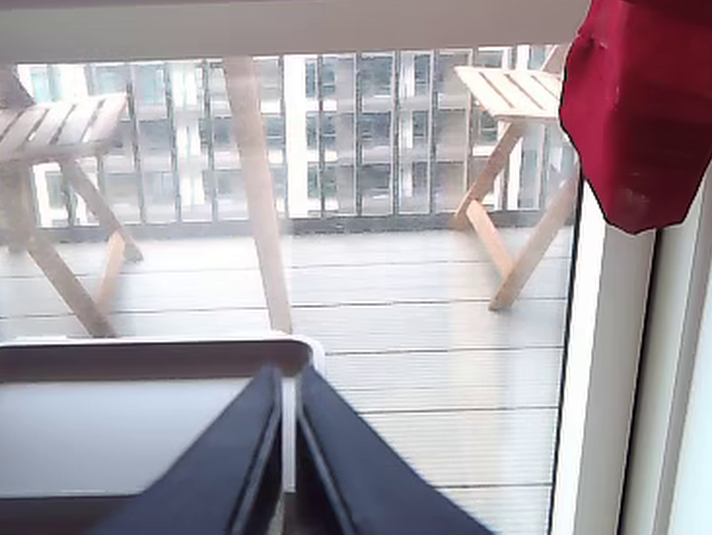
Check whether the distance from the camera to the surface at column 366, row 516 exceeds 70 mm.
Yep
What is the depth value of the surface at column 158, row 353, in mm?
618 mm, roughly.
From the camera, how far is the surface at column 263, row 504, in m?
It's 0.106 m away.
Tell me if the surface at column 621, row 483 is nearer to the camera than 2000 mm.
Yep
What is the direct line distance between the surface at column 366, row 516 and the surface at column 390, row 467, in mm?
approx 11 mm
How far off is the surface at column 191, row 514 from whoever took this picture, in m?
0.088 m, roughly.
